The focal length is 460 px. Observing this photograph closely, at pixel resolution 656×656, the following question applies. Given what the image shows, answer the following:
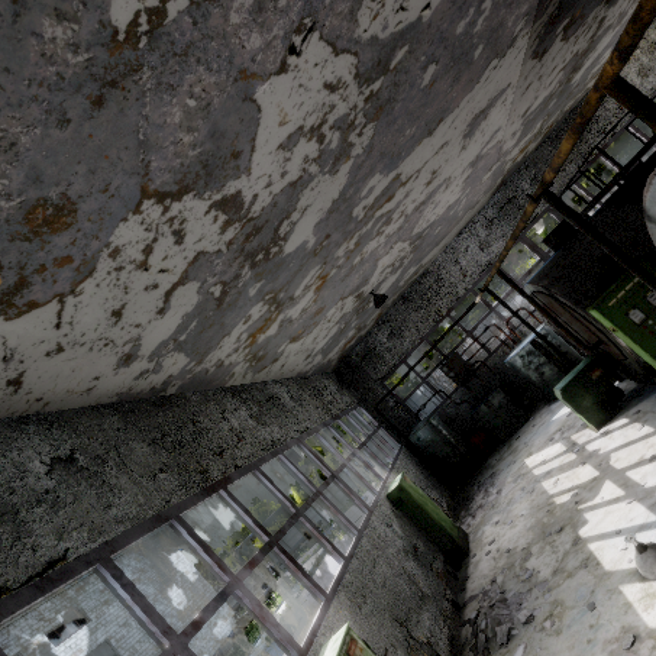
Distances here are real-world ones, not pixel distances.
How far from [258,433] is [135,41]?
7.24 meters

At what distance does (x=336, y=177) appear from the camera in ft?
23.6

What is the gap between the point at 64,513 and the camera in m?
4.53

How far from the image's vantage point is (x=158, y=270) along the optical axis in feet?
17.7

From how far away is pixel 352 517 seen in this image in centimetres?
3861

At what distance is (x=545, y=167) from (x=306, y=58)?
16358 mm

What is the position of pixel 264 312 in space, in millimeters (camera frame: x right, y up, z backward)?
(-1190, 248, -8801)

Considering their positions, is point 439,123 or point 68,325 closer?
point 68,325

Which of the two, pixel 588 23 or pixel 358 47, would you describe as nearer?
pixel 358 47

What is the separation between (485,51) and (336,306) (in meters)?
6.36

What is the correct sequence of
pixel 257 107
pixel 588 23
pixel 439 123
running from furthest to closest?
pixel 588 23, pixel 439 123, pixel 257 107

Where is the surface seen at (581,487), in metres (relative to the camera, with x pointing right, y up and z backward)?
(5.30, -3.36, -9.28)

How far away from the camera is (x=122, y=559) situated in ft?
110

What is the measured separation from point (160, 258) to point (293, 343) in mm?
6843

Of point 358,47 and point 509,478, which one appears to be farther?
point 509,478

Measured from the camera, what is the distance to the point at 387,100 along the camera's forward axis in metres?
6.76

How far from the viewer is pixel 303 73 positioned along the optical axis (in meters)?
5.00

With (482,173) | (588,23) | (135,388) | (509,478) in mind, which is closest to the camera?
(135,388)

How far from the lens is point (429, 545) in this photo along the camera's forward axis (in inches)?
435

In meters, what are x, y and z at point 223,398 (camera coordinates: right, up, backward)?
(-2.17, -1.52, -9.57)

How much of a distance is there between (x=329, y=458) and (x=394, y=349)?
37.4 m

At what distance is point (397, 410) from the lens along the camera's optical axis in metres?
19.2

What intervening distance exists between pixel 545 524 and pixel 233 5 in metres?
9.95
